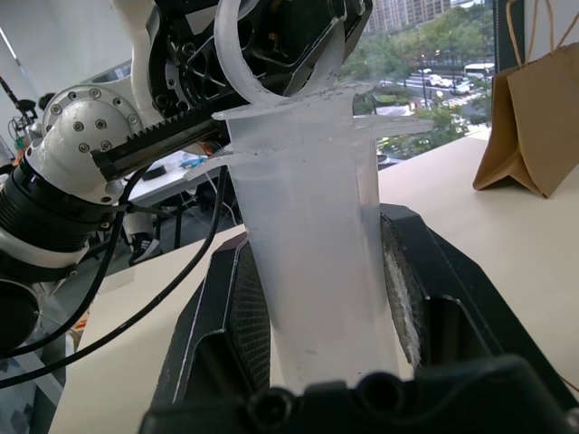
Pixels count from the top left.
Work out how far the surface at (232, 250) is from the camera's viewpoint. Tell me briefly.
Looking through the camera, the surface at (232, 250) is about 83 mm away.

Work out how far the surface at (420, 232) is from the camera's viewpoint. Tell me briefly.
Looking through the camera, the surface at (420, 232) is about 77 mm away.

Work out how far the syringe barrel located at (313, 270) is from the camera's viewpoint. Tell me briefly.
Looking through the camera, the syringe barrel located at (313, 270) is about 84 mm away.

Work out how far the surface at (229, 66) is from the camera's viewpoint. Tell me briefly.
Looking through the camera, the surface at (229, 66) is about 81 mm away.

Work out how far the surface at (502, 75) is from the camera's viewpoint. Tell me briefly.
Looking through the camera, the surface at (502, 75) is about 449 mm away.

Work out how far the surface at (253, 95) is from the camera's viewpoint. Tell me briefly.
Looking through the camera, the surface at (253, 95) is about 79 mm away.

